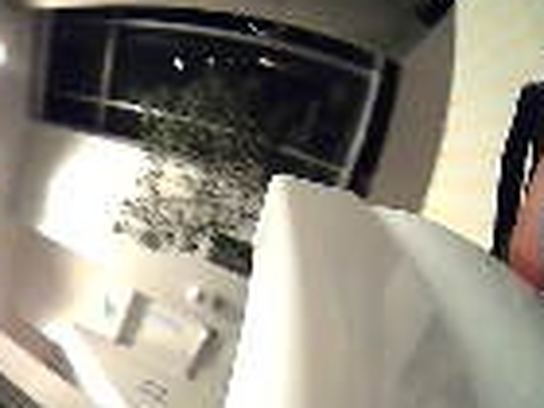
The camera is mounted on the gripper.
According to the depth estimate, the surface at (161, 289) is 295 cm from the camera.
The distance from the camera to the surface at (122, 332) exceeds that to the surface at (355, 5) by 105 cm.
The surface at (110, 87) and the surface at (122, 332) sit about 304 cm from each other.
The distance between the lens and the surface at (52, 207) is 288 cm.
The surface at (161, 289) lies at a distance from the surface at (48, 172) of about 198 cm.
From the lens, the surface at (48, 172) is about 287 cm away.
